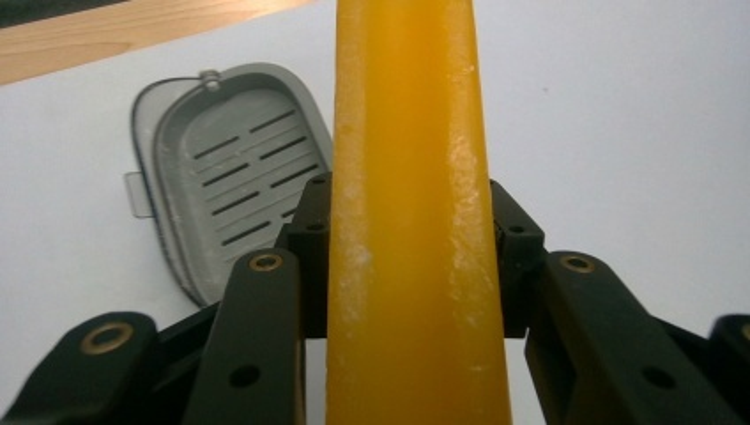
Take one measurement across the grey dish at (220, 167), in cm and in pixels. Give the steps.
Actual span ≈ 9.4 cm
Opposite edges: (156, 220), (295, 76)
Apparent span = √((295 - 156)² + (220 - 76)²) = 200 px
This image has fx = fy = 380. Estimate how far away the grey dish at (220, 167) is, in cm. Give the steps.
Distance = focal length · actual span / apparent span = 380 · 9.4 / 200 = 17.9 cm
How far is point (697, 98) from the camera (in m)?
0.290
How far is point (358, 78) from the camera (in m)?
0.083
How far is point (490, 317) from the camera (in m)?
0.071
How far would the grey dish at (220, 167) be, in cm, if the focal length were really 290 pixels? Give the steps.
Distance = focal length · actual span / apparent span = 290 · 9.4 / 200 = 13.6 cm
